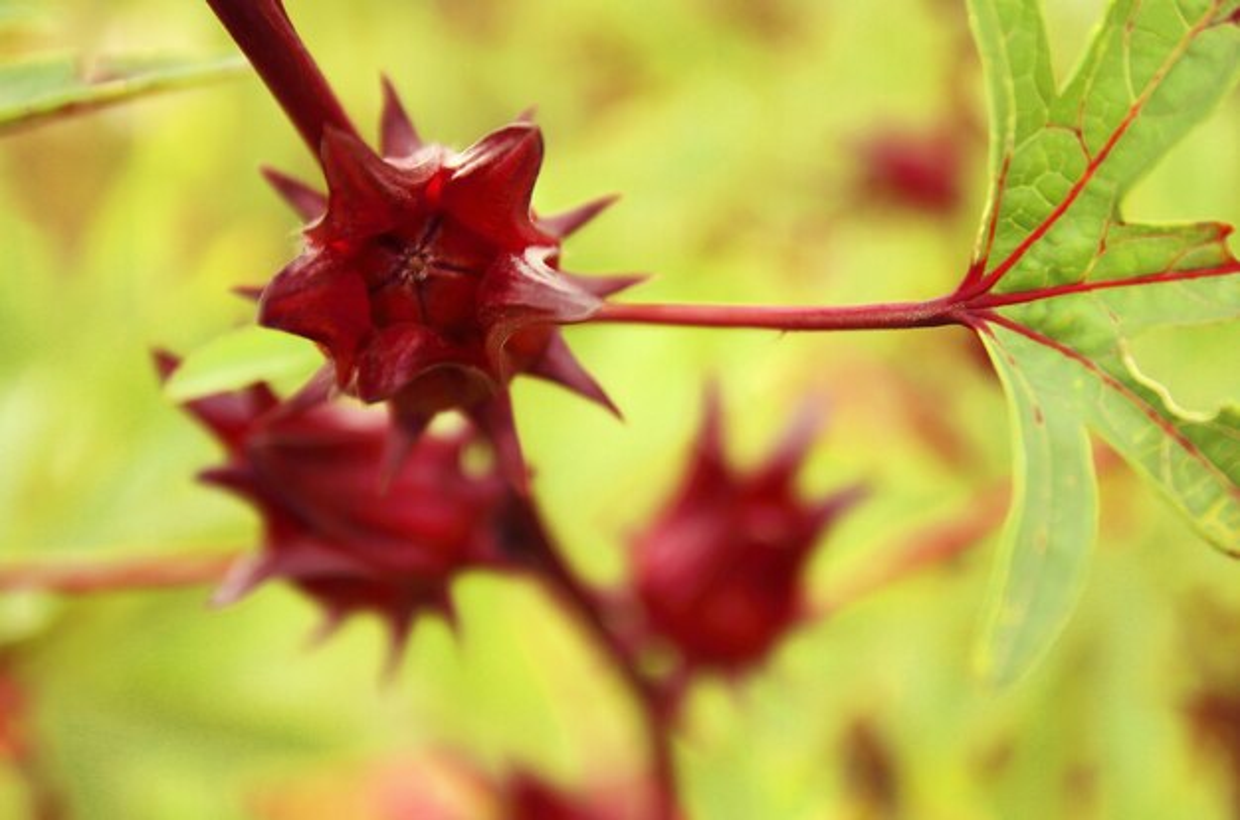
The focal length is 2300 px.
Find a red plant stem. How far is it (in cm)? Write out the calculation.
Location: (789, 317)
Opposite edges: (591, 317), (963, 313)
Size in pixels = √((963 − 591)² + (317 − 313)²) = 372 px
Actual size ≈ 3.6 cm
Distance from the camera = focal length × actual size ÷ size in pixels = 2300 × 3.6 ÷ 372 = 22.3 cm
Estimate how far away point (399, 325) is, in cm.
22.0
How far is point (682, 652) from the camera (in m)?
0.336
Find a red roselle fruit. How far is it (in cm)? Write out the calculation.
Location: (355, 506)
Opposite edges: (161, 371), (506, 565)
Size in pixels = √((506 − 161)² + (565 − 371)²) = 396 px
Actual size ≈ 4.9 cm
Distance from the camera = focal length × actual size ÷ size in pixels = 2300 × 4.9 ÷ 396 = 28.5 cm
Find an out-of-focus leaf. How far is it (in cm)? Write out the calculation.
Location: (242, 363)
Opposite edges: (169, 379), (315, 349)
Size in pixels = √((315 − 169)² + (379 − 349)²) = 149 px
Actual size ≈ 1.5 cm
Distance from the camera = focal length × actual size ÷ size in pixels = 2300 × 1.5 ÷ 149 = 23.2 cm
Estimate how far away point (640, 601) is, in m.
0.338
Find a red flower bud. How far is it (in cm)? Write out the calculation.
Location: (434, 274)
Opposite edges: (268, 175), (613, 409)
Size in pixels = √((613 − 268)² + (409 − 175)²) = 417 px
Actual size ≈ 4.0 cm
Distance from the camera = focal length × actual size ÷ size in pixels = 2300 × 4.0 ÷ 417 = 22.1 cm
